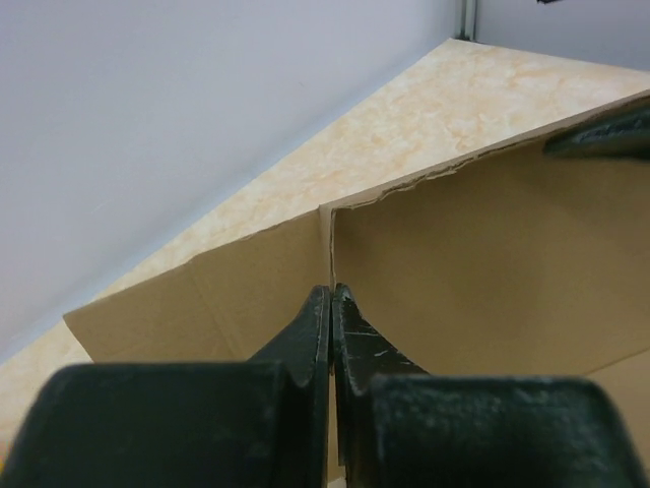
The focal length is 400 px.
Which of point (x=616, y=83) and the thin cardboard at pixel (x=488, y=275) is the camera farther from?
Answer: point (x=616, y=83)
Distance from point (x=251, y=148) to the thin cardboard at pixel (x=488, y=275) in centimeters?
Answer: 35.9
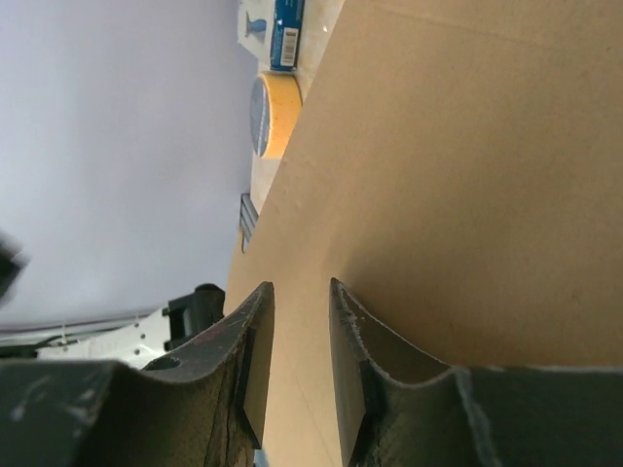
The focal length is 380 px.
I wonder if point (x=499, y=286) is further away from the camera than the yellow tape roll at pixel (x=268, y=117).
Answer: No
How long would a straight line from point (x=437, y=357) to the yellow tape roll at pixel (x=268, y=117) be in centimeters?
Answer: 37.1
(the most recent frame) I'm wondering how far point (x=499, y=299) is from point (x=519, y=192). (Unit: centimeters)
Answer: 2.8
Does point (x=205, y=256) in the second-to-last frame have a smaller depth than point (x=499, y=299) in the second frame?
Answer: No
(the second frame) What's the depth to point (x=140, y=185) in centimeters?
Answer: 68.3
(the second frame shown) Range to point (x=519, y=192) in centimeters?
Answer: 9.5
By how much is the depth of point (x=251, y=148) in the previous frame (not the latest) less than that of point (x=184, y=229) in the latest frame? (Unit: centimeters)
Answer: 26.9
